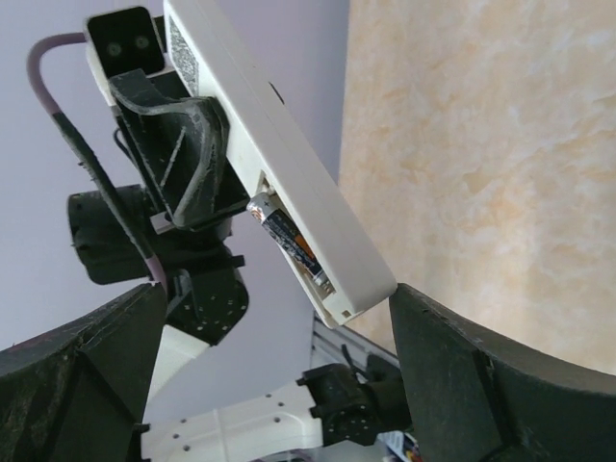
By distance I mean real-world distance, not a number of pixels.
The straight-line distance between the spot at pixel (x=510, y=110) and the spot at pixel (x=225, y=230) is 31.6 cm.
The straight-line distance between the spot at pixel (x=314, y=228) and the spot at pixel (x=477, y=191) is 38.2 cm.
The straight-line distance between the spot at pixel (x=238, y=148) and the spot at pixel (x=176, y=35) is 5.8 cm.
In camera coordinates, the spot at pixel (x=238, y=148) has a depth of 16.3 cm.
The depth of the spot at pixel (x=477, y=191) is 47.0 cm.
